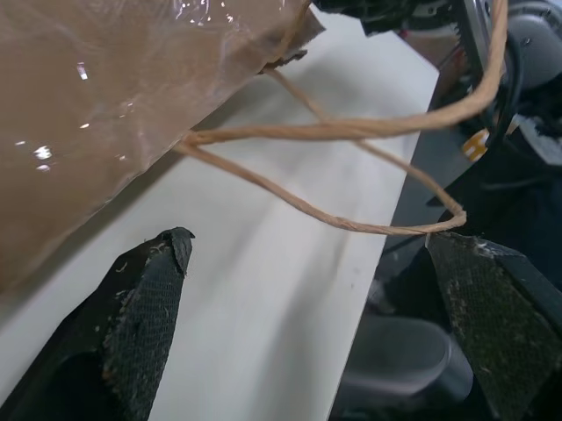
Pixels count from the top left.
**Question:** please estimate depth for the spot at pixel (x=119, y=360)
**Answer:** Approx. 0.060 meters

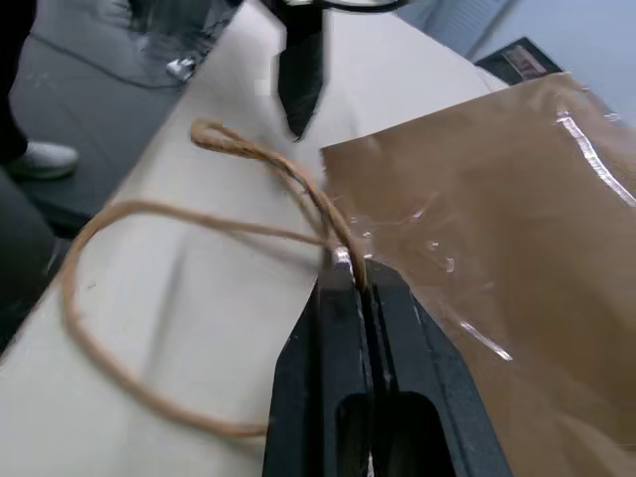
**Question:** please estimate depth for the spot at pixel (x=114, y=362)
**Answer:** Approx. 0.113 meters

